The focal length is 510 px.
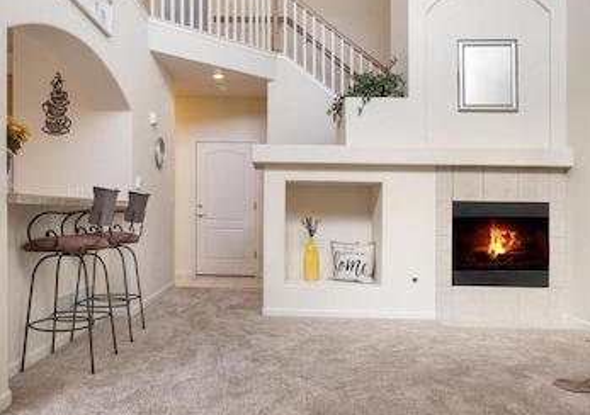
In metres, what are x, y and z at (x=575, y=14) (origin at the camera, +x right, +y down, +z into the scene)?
(2.69, -1.83, 5.25)

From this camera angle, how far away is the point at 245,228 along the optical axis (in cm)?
828

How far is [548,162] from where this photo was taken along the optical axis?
16.9ft

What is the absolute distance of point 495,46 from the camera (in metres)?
5.47

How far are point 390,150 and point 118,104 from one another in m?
2.68

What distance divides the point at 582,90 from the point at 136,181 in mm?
4375

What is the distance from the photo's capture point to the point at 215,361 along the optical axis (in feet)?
11.3

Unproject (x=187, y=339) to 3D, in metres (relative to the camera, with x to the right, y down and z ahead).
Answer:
(-0.87, 1.08, 4.04)

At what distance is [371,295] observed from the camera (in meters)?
5.20

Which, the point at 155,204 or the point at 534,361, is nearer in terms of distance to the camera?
the point at 534,361

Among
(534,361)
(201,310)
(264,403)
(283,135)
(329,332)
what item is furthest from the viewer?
(283,135)

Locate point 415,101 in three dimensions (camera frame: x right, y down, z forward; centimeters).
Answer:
(122, -106, 542)

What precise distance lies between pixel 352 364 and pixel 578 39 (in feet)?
12.9

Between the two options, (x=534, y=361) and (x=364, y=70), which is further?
(x=364, y=70)

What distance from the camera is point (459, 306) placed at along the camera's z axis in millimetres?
5192

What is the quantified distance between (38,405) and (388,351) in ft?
7.92

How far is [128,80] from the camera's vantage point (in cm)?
495

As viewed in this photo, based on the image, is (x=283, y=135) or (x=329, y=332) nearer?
(x=329, y=332)

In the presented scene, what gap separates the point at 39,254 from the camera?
3.50 m

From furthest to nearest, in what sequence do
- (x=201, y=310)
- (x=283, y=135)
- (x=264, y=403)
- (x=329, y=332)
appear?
(x=283, y=135), (x=201, y=310), (x=329, y=332), (x=264, y=403)

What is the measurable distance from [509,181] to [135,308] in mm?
4005

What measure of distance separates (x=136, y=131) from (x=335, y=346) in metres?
2.95

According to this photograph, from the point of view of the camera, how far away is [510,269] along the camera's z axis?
5.25 meters
